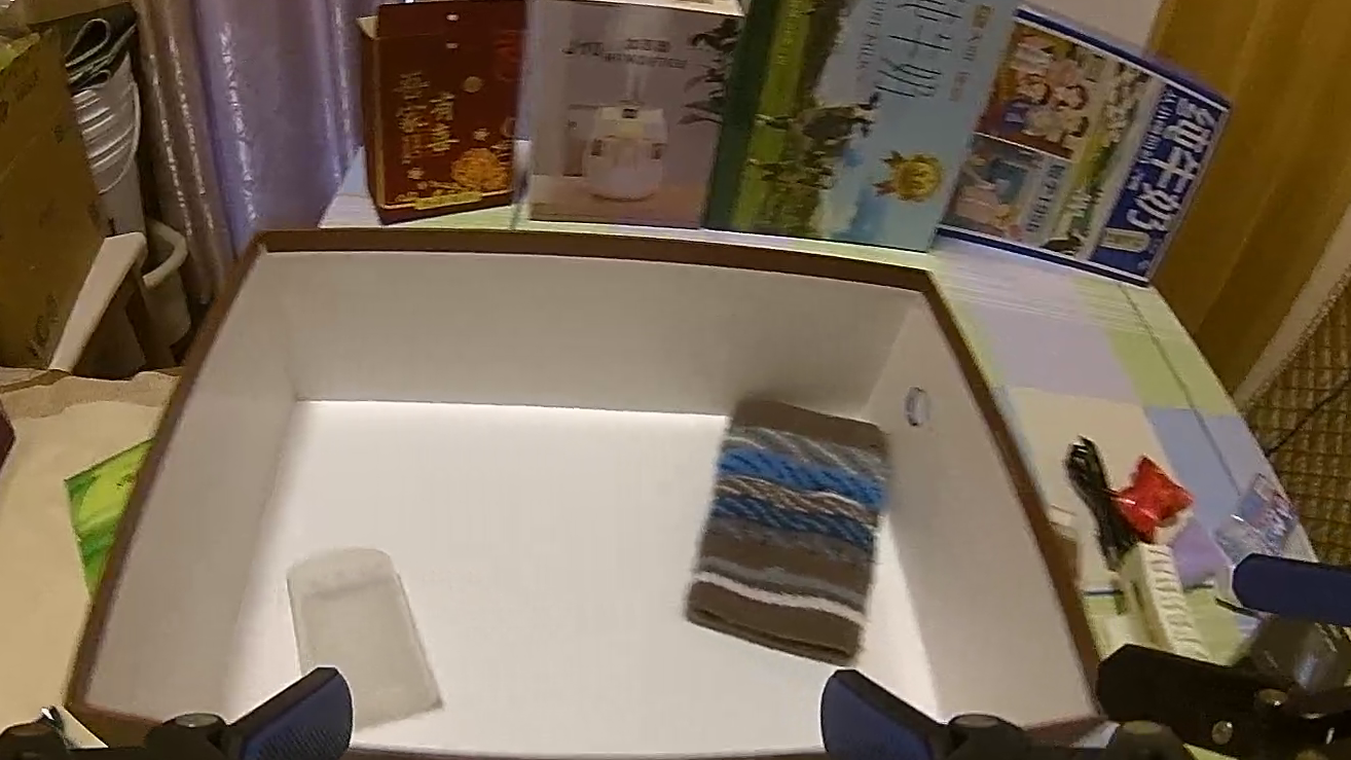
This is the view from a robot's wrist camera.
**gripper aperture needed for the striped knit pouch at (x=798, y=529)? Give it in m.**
It measures about 0.088 m.

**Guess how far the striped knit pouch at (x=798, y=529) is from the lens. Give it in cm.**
Close to 36.8 cm.

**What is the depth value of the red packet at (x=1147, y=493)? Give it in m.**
That's 0.410 m.

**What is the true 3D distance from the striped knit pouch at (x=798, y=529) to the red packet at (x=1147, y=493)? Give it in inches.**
Around 10.6 in, point to point.

